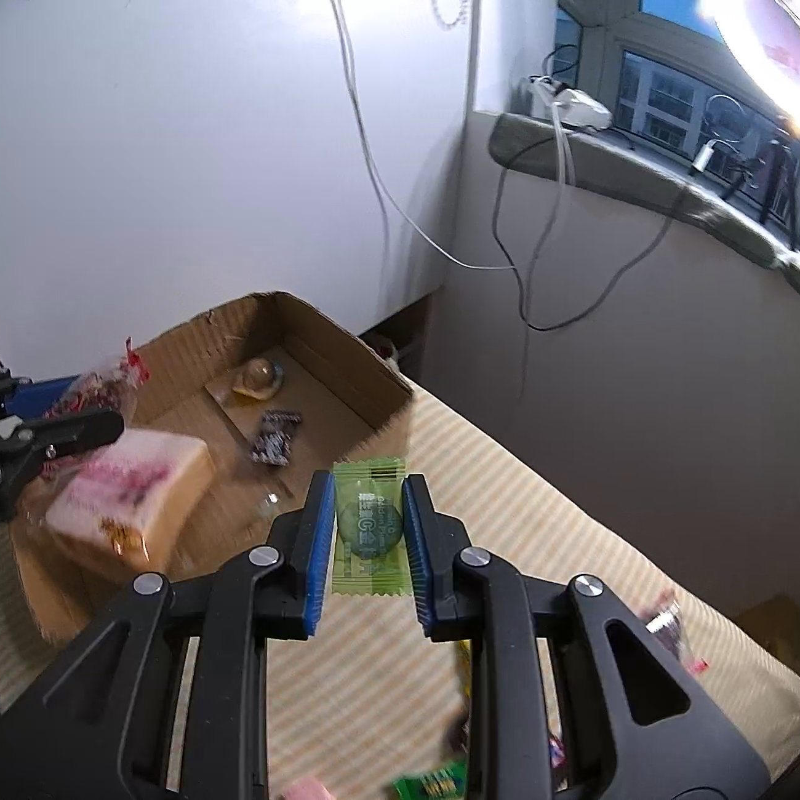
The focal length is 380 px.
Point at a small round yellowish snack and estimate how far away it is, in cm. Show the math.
Pixel: (258, 377)
Edges: (249, 399), (268, 359)
Apparent span = √((268 - 249)² + (399 - 359)²) = 44 px
Physical span ≈ 3.5 cm
Depth = focal length × physical span / apparent span = 380 × 3.5 / 44 = 30.2 cm
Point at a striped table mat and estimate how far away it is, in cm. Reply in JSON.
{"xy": [484, 524], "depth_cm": 22.6}
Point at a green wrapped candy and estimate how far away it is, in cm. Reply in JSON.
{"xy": [368, 530], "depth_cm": 11.3}
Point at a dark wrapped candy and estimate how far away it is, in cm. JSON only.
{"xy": [275, 437], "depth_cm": 25.0}
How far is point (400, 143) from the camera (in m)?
0.396
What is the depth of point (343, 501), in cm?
11.9
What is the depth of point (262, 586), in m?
0.071
